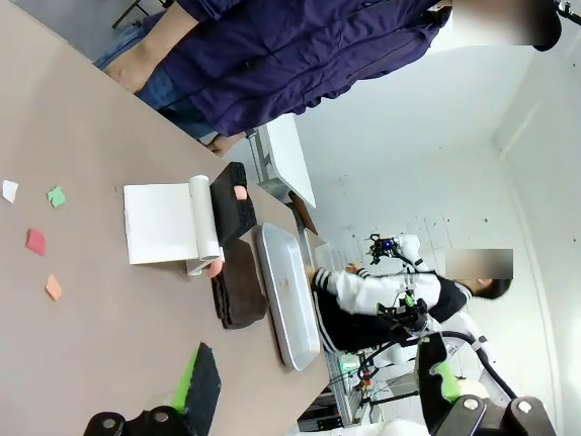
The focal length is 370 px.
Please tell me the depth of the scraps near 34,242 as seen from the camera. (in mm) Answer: 278 mm.
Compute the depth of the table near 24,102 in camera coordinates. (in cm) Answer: 29.3 cm.
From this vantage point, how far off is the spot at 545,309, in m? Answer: 3.170 m.
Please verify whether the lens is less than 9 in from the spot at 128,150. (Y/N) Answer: N.
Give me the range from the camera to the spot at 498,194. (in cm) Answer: 354.7 cm.
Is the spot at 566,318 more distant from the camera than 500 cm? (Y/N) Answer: N.
